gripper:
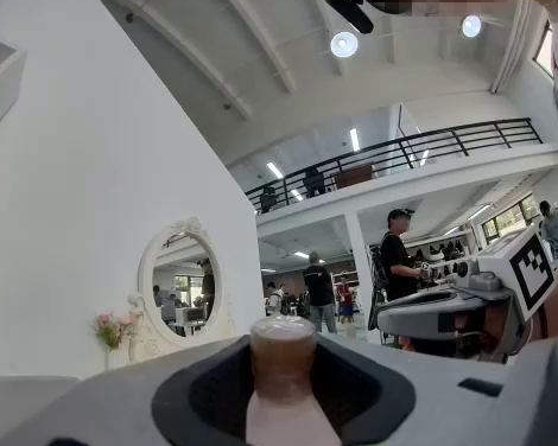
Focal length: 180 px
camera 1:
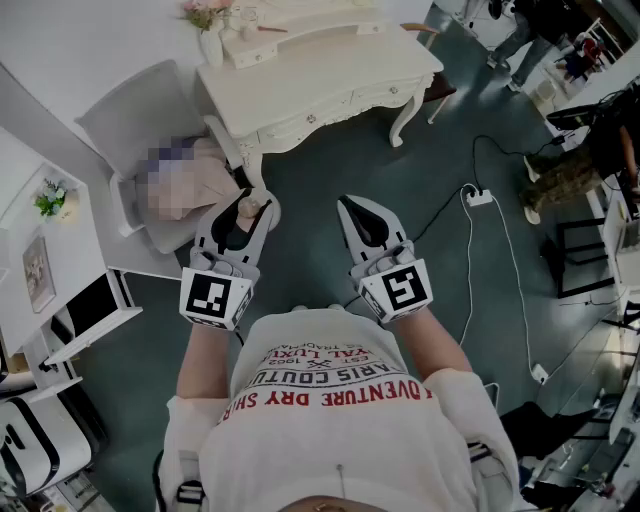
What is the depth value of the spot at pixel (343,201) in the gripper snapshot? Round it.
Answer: Roughly 3.3 m.
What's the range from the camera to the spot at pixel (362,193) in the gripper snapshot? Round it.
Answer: Roughly 3.2 m.
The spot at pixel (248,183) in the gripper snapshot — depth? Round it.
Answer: Roughly 5.9 m.
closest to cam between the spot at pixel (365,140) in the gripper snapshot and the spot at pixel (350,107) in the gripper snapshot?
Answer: The spot at pixel (350,107) in the gripper snapshot.
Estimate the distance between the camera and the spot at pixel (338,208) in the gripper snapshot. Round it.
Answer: Roughly 3.3 m.
